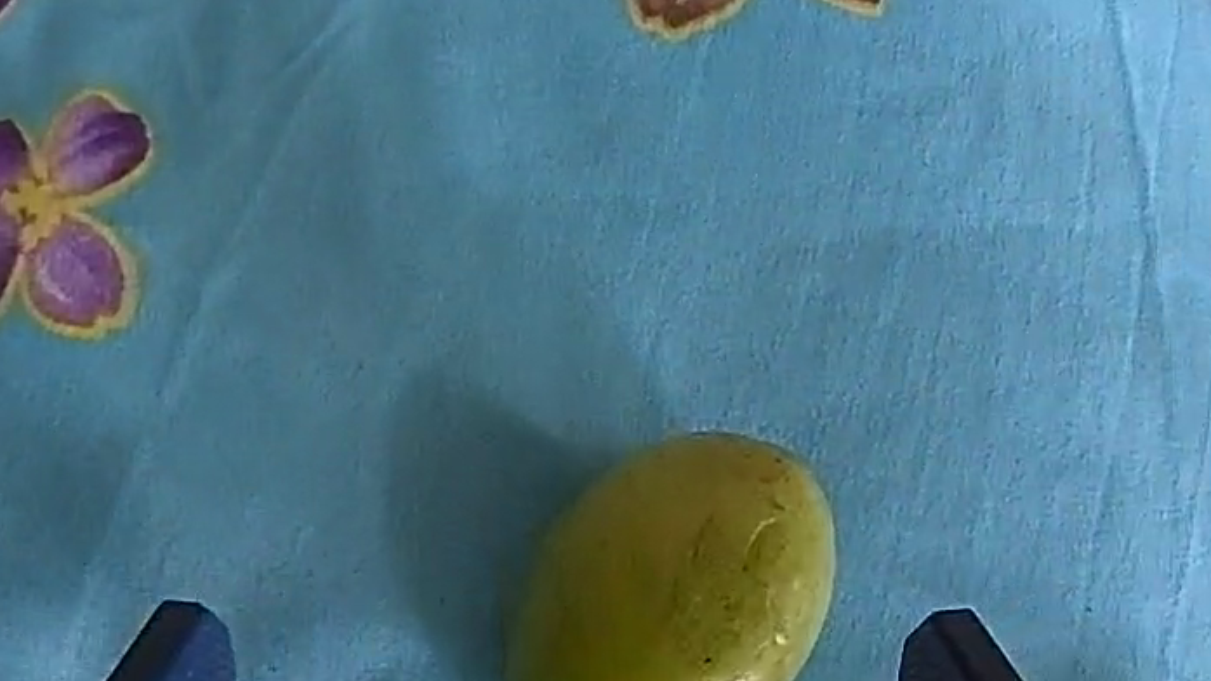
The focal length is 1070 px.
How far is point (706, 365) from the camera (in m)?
0.166
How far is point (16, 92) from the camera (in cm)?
15.2
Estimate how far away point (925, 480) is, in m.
0.169
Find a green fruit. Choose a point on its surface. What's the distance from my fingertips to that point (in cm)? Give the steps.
Where the fingertips would meet: at (559, 606), depth ~ 13.1 cm
Green fruit: at (681, 589), depth ~ 12.7 cm
Forward = object depth - fingertip depth = 12.7 - 13.1 = -0.4 cm
Right of the fingertips ~ 1.5 cm
Down from the fingertips ~ -0.3 cm
Total distance = sqrt(forward**2 + right**2 + down**2) = sqrt((-0.4)**2 + 1.5**2 + (-0.3)**2) = 1.6 cm
